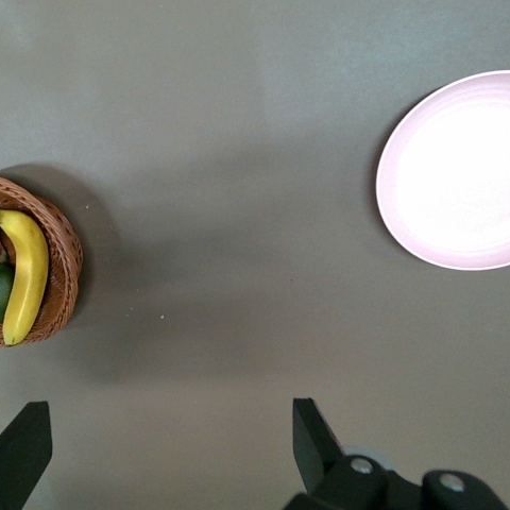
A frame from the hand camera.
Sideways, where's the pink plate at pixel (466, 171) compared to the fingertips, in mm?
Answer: right 290 millimeters
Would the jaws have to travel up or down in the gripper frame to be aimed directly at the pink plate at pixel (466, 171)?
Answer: up
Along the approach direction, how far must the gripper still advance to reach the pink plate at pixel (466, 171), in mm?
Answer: about 269 millimeters
